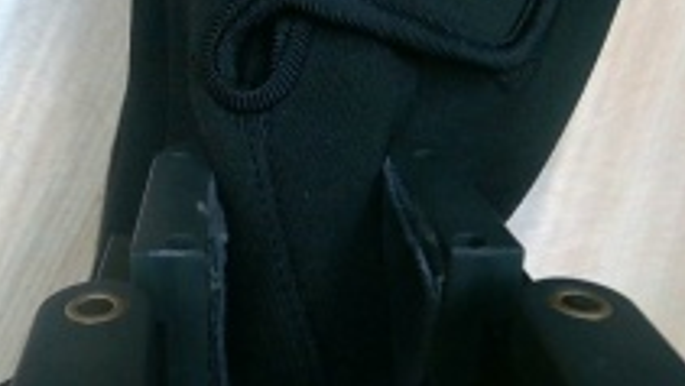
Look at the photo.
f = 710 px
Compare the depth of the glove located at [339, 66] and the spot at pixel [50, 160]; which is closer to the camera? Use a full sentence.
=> Of the glove located at [339, 66] and the spot at pixel [50, 160], the shallower in depth is the glove located at [339, 66].
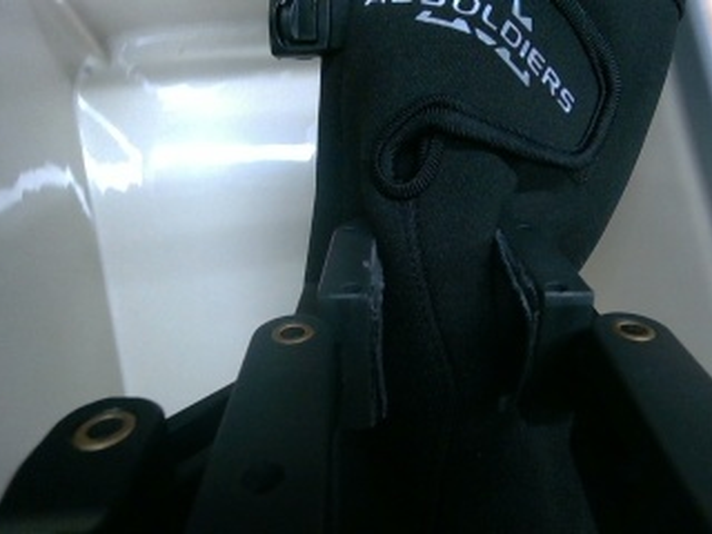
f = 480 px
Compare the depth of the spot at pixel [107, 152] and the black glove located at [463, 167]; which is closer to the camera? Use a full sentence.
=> Of the spot at pixel [107, 152] and the black glove located at [463, 167], the shallower in depth is the black glove located at [463, 167].
